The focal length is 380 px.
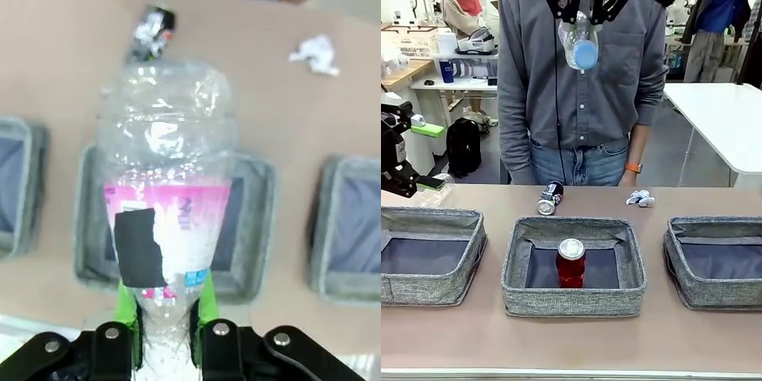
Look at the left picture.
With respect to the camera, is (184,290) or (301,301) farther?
(301,301)

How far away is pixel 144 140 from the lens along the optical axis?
0.107m

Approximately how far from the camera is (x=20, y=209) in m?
0.531

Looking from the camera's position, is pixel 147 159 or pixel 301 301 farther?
pixel 301 301

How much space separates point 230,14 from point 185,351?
0.601 m

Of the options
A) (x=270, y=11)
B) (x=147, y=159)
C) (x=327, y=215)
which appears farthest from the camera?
(x=270, y=11)

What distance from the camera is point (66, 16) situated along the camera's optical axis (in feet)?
1.969

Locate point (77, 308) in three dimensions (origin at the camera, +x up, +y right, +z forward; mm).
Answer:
(-204, -189, 628)

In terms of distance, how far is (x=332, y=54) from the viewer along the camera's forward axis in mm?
581

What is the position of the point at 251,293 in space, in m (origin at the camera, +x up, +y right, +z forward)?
(-0.154, 0.094, 0.572)

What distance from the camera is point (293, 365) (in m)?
0.093

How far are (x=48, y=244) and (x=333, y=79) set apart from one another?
560mm

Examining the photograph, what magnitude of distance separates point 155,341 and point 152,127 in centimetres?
6.8

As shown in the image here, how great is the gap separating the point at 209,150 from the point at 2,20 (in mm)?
663

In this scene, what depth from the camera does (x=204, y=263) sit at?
119 mm

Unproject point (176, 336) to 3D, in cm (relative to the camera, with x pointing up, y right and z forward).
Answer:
(-4.7, -0.4, 12.0)

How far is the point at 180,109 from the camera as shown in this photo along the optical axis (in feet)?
0.352

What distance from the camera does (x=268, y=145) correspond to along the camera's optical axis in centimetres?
62.1

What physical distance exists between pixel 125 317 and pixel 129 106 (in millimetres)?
63

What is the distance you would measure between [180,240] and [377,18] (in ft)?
6.080

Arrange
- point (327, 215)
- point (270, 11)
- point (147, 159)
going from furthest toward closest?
point (270, 11), point (327, 215), point (147, 159)

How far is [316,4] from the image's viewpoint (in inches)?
59.80

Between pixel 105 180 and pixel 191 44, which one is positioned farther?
pixel 191 44
